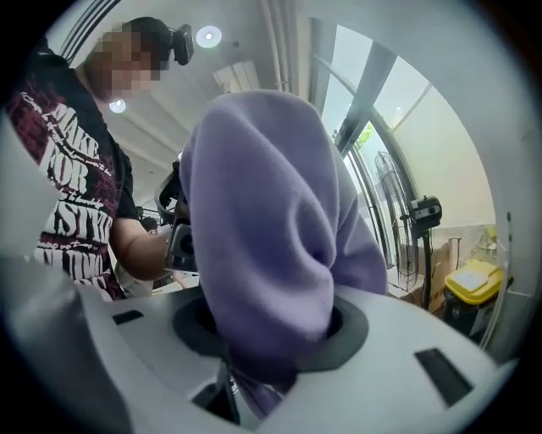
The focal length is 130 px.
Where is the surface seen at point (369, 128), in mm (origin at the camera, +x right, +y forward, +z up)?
(1446, 1371, 1264)

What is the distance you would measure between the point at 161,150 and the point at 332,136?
21.720 ft

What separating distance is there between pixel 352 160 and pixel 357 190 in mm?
581

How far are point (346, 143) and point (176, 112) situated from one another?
5.228m

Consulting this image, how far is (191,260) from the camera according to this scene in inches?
3.89

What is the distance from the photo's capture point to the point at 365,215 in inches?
84.47

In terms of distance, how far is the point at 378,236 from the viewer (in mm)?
1818

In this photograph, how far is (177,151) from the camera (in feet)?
15.591

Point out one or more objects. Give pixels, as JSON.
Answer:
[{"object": "garment", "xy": [272, 228]}]

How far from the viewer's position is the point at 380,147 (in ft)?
4.318

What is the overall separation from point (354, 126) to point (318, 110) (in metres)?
1.640

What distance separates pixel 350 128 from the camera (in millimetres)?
1714

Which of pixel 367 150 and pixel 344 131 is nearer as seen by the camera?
pixel 367 150

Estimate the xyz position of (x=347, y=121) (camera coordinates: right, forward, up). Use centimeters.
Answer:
(129.7, 167.5, 157.2)

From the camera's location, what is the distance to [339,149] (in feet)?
7.604

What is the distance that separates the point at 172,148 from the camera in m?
4.499
